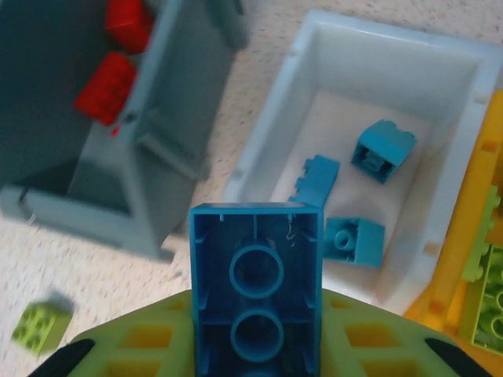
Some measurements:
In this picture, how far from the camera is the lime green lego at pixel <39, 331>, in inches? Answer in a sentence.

Seen from the camera, the lime green lego at pixel <39, 331> lies at a depth of 9.8 in.

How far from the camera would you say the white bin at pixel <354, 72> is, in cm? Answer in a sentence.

The white bin at pixel <354, 72> has a depth from the camera of 22.9 cm.

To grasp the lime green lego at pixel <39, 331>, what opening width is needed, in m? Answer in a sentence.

The true width of the lime green lego at pixel <39, 331> is 0.036 m.

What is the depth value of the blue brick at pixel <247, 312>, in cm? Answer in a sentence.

The camera sees the blue brick at pixel <247, 312> at a depth of 7.2 cm.

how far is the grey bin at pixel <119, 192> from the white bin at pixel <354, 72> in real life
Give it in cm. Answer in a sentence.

The distance of the white bin at pixel <354, 72> from the grey bin at pixel <119, 192> is about 22.8 cm.

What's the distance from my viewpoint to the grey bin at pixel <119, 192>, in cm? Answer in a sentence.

The distance from the camera to the grey bin at pixel <119, 192> is 28.8 cm.

